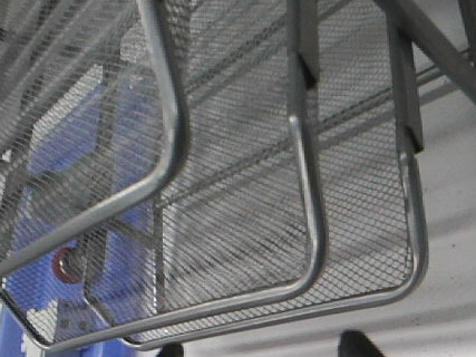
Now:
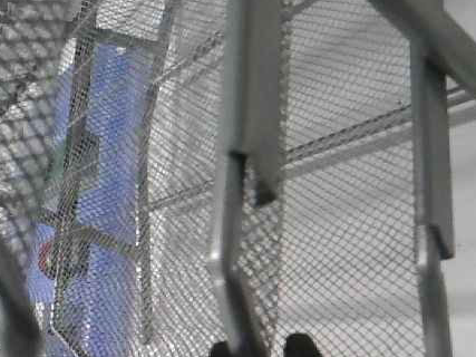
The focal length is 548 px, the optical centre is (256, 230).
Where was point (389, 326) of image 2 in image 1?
[381, 257]
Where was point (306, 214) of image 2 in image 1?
hidden
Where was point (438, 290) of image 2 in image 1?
[414, 173]
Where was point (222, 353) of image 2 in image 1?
on the gripper
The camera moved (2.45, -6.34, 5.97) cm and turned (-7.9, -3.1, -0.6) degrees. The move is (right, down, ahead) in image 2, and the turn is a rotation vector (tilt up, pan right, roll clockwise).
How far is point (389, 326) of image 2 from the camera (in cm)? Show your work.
Match in image 1: (381, 257)
Lens distortion: small
Without the rotation = (381, 257) rotated by (7.9, 3.1, 0.6) degrees = (413, 183)
Shift in y = 183 - 326 = -143 px
Pixels from centre = 183 - 230 = -47 px
Depth = (focal length * move down - pixels from centre * move ahead) / shift = (548 * (-6.34) - (-47) * 5.97) / (-143) = (-3474.32 - (-280.59)) / (-143) = -3193.73 / (-143) = 22.3 cm
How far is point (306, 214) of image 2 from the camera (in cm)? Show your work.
Match in image 1: hidden, so can't triangulate
Depth by eye: about 27.4 cm
